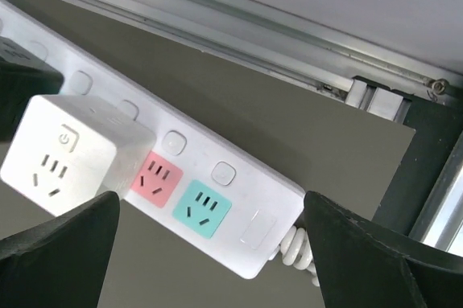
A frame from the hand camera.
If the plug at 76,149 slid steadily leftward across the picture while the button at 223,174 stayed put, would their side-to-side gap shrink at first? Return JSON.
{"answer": "no"}
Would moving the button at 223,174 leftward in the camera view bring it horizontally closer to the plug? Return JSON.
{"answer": "yes"}
